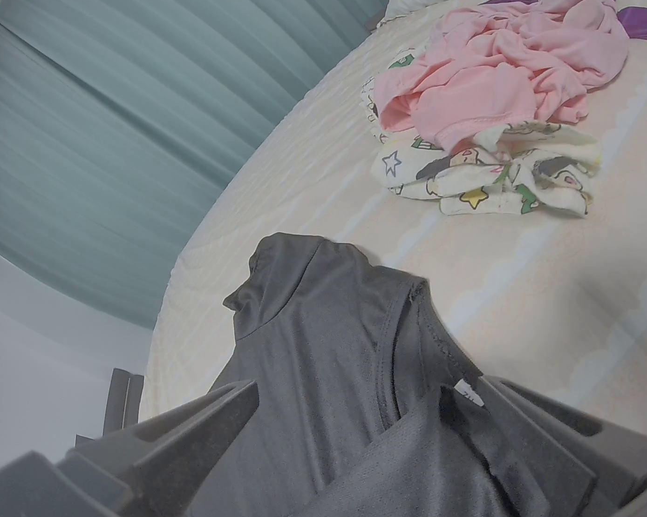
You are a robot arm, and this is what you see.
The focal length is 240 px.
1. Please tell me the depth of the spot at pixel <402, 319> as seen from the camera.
~15.7 centimetres
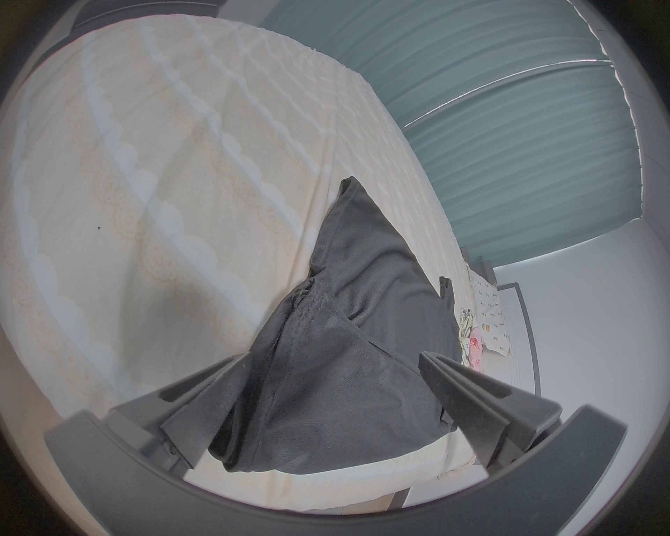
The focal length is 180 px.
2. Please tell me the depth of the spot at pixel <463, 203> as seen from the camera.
~136.4 centimetres
